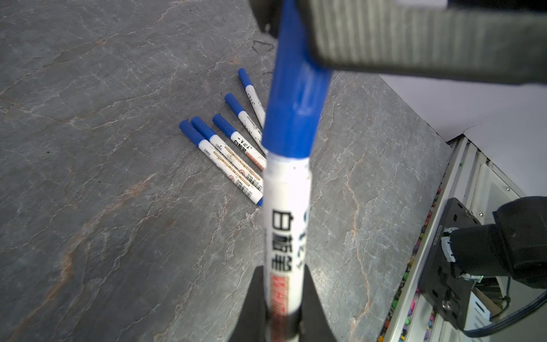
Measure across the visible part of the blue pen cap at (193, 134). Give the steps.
True span ≈ 3.4 cm
Opposite edges: (181, 122), (200, 141)
Span in pixels = √((200 - 181)² + (141 - 122)²) = 27 px
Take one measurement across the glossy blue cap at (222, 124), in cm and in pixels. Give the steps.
True span ≈ 3.3 cm
Opposite edges: (214, 116), (232, 133)
Span in pixels = √((232 - 214)² + (133 - 116)²) = 25 px
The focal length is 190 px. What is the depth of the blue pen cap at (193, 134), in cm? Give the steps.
Depth = focal length · true span / span in pixels = 190 · 3.4 / 27 = 23.9 cm
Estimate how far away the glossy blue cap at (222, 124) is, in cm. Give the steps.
Depth = focal length · true span / span in pixels = 190 · 3.3 / 25 = 25.1 cm
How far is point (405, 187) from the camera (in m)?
0.34
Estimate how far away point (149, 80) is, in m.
0.26
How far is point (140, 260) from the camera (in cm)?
18.1
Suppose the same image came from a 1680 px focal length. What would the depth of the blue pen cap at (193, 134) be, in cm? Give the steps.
Depth = focal length · true span / span in pixels = 1680 · 3.4 / 27 = 211.6 cm
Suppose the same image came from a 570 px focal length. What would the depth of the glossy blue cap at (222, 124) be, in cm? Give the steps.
Depth = focal length · true span / span in pixels = 570 · 3.3 / 25 = 75.2 cm
